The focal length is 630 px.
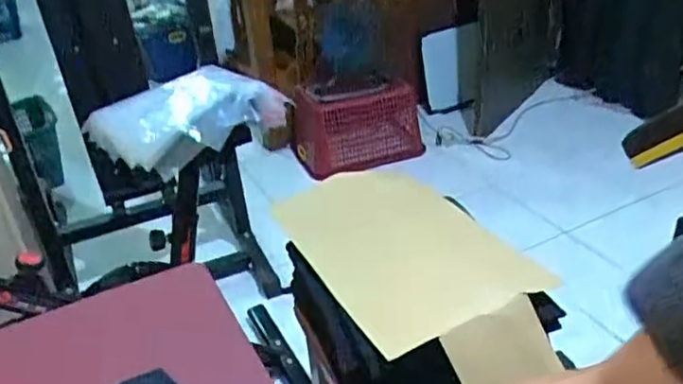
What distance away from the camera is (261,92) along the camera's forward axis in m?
1.319

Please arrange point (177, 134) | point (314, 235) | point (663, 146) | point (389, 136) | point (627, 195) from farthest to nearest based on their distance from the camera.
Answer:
point (389, 136) → point (627, 195) → point (314, 235) → point (177, 134) → point (663, 146)

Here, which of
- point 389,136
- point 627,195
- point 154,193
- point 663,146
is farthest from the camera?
point 389,136

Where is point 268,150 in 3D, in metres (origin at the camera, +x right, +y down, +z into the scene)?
(-0.298, -0.167, 2.571)

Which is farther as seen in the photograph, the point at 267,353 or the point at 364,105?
the point at 364,105

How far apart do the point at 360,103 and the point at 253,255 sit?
873 millimetres

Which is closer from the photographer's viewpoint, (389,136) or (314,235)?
(314,235)

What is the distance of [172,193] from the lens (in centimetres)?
211.2

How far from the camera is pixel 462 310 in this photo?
1266 millimetres

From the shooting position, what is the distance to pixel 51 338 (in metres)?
0.832

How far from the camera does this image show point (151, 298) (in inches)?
32.28

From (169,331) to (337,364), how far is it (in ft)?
0.778

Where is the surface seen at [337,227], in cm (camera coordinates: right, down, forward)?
(-1.0, 8.5, 152.0)

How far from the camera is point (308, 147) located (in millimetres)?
2700

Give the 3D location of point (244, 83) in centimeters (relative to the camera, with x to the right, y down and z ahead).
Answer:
(-19.9, -22.2, 129.4)

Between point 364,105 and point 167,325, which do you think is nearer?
point 167,325

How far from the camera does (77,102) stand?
2.159m

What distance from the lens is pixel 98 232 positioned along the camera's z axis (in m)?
2.188

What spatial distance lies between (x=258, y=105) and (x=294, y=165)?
1430 millimetres

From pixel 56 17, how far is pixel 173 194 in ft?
2.116

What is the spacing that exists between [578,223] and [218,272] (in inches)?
55.41

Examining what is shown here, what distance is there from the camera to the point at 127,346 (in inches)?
34.11

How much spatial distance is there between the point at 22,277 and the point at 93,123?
14.96 inches
